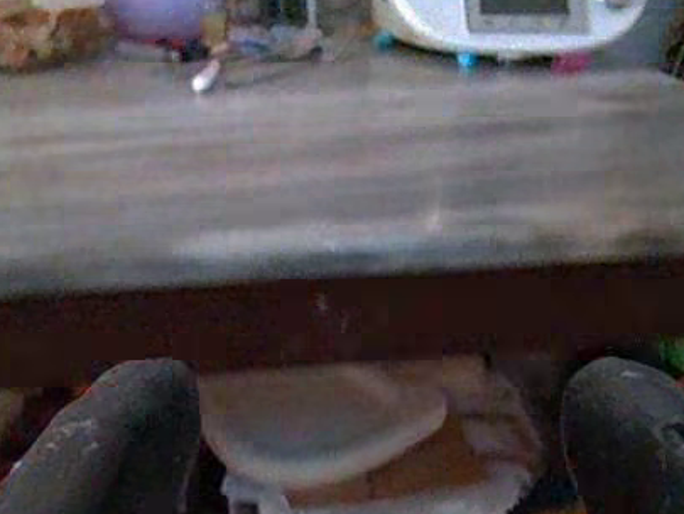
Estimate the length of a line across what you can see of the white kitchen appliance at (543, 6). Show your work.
True span: about 25.8 cm
Edges: (374, 6), (644, 6)
Apparent span = 644 - 374 = 270 px
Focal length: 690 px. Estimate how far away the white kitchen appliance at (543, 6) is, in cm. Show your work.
Distance from the camera = focal length * true span / apparent span = 690 * 25.8 / 270 = 65.9 cm
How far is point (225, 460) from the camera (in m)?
0.806
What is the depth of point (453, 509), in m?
0.784
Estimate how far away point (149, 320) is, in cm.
32.9
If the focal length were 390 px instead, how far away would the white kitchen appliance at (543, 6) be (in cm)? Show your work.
Distance from the camera = focal length * true span / apparent span = 390 * 25.8 / 270 = 37.3 cm
